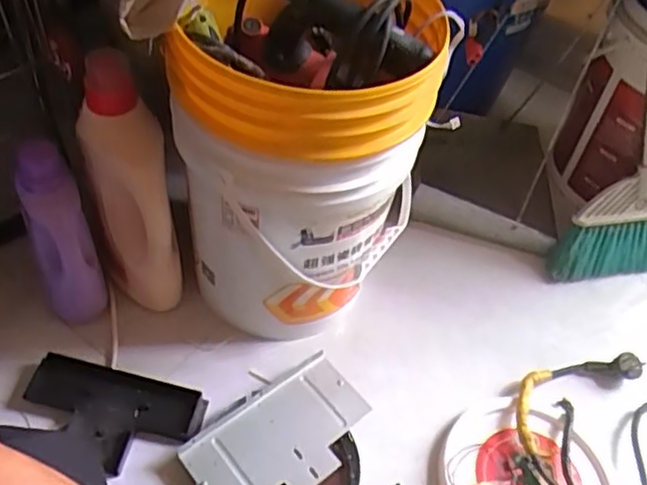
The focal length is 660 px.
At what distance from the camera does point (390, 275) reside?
1.047 meters

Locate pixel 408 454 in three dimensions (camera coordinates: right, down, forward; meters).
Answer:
(0.108, 0.272, 0.861)

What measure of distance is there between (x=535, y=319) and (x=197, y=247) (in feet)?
1.710

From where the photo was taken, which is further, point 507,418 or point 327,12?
point 507,418

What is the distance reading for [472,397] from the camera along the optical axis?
0.925 meters

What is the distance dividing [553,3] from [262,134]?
0.805 meters

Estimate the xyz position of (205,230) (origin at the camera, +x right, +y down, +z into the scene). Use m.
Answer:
(-0.151, -0.015, 0.835)

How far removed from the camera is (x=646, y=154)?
1014mm

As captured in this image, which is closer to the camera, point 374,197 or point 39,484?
point 39,484

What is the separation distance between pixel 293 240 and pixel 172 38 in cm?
26.9

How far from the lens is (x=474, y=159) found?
1.306m

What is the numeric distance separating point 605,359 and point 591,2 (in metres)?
0.678

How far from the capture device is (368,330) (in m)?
0.987

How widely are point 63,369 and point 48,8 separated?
0.551 m

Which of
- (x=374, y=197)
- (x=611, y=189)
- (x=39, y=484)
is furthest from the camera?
(x=611, y=189)

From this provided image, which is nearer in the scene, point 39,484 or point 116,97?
point 39,484

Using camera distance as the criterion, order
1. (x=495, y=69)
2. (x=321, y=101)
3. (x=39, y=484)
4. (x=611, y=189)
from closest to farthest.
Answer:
(x=39, y=484)
(x=321, y=101)
(x=611, y=189)
(x=495, y=69)

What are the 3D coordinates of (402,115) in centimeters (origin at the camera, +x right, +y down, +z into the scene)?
(8.0, -12.9, 66.1)

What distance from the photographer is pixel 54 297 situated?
2.932 ft

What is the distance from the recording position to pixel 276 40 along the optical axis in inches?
29.16

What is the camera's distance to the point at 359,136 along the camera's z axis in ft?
2.121

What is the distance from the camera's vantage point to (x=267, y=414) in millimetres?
849

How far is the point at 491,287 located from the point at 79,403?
63.3cm
